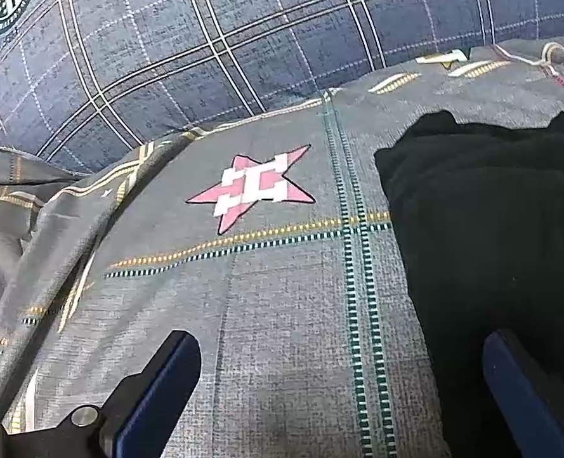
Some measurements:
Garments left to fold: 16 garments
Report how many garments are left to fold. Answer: There are 16 garments left to fold.
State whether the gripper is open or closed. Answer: Open
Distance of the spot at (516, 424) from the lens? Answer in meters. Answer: 0.075
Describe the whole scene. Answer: A grey fabric with yellow and green stitched-looking stripes and a pink and white star covers most of the view. A black cloth item lies on it at the right, and a blue plaid fabric surface runs along the top. Two dark gripper fingers reach in from the bottom.
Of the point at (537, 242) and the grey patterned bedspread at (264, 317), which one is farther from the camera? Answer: grey patterned bedspread
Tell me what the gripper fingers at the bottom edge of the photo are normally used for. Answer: Grasping and holding objects
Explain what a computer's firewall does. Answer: A firewall monitors network traffic and blocks connections that its rules don't allow.
